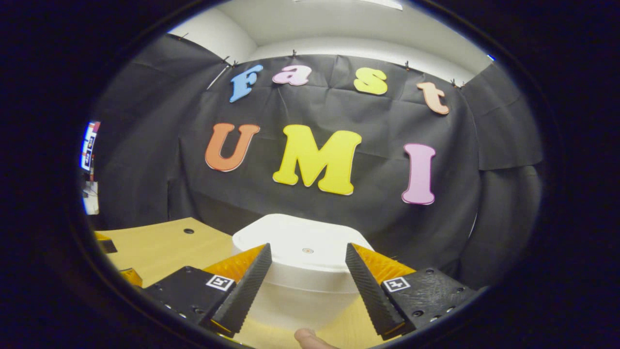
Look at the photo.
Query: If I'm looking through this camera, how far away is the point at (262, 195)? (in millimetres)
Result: 669 mm
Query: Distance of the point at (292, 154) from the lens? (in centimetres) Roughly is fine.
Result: 67 cm
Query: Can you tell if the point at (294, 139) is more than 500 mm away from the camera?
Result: yes
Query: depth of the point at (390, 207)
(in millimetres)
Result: 576 mm
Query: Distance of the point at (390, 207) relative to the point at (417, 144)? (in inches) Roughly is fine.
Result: 14 in
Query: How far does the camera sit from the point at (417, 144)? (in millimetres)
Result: 572 mm
